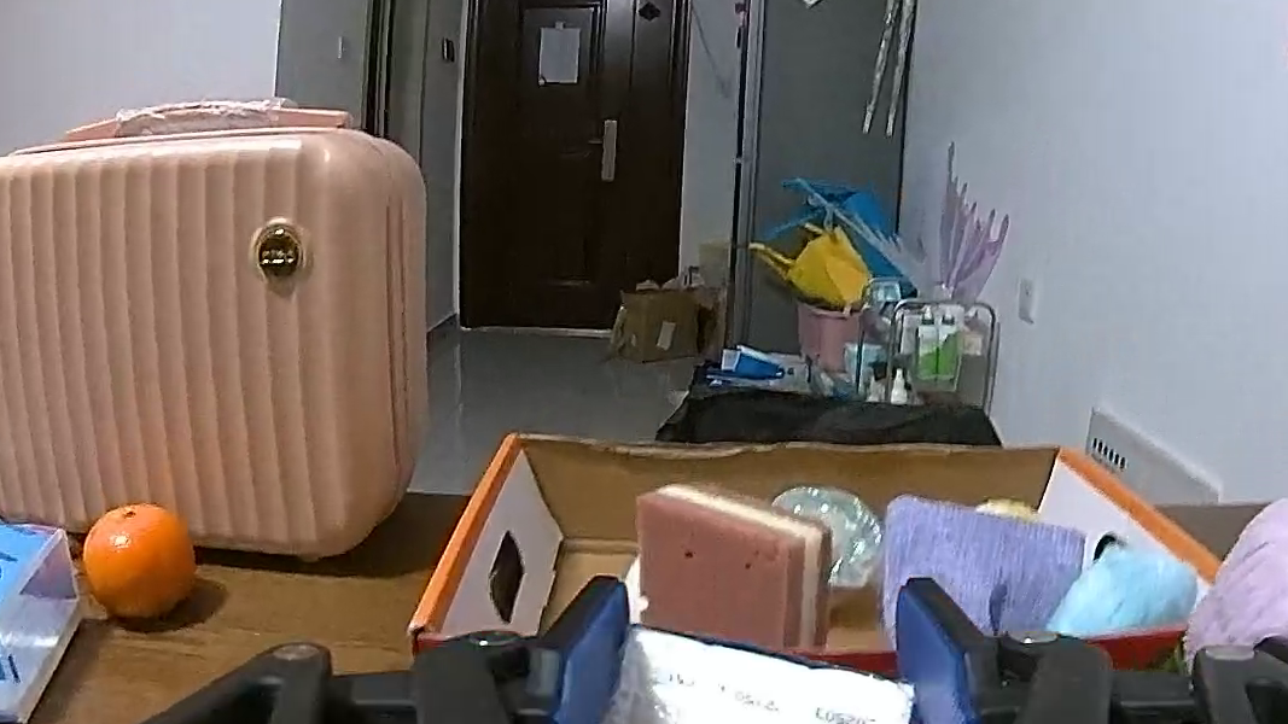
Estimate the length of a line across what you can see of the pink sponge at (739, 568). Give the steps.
Real span ≈ 7.3 cm
Edge pixels: (638, 548), (827, 586)
Span in pixels = √((827 - 638)² + (586 - 548)²) = 193 px
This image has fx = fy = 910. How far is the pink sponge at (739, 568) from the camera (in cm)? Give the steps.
Depth = focal length · real span / span in pixels = 910 · 7.3 / 193 = 34.4 cm
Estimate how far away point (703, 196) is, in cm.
466.3
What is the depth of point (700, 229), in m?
4.709
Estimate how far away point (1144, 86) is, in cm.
134.8
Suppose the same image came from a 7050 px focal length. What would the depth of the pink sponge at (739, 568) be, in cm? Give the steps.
Depth = focal length · real span / span in pixels = 7050 · 7.3 / 193 = 266.7 cm
